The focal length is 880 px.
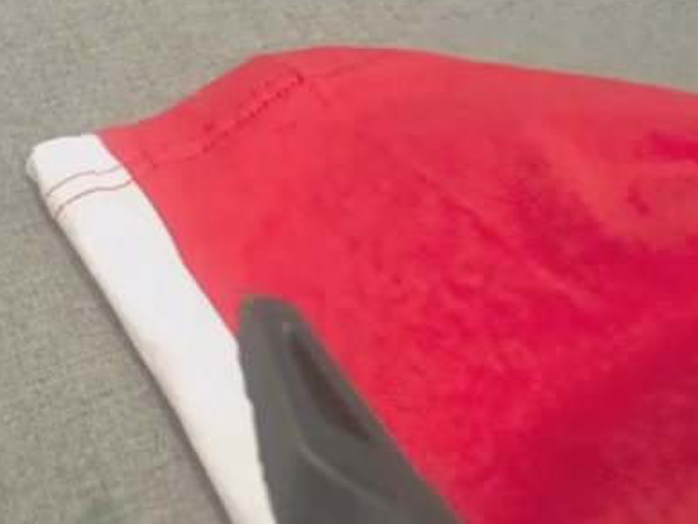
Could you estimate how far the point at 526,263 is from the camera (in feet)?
0.728

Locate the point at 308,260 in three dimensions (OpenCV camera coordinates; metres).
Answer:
(-0.010, 0.000, 0.218)

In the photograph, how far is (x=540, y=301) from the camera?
21.9 centimetres

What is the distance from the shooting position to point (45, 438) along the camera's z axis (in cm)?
18.1

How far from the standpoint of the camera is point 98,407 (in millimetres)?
189

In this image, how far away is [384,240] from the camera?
222 millimetres

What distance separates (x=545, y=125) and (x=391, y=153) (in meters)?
0.036

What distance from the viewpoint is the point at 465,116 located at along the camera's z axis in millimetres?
236

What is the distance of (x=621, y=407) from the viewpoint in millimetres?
196

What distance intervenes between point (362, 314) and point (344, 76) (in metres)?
0.067

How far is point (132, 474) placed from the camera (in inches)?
7.28

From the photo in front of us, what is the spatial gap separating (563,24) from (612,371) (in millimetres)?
137

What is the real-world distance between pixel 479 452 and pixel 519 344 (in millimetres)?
27

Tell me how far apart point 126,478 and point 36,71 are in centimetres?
11.3

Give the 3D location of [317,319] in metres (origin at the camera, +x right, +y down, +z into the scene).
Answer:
(-0.007, 0.013, 0.210)

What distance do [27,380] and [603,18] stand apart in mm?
220

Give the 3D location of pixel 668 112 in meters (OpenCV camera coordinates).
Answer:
(0.073, -0.035, 0.237)

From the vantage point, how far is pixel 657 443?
18.5cm
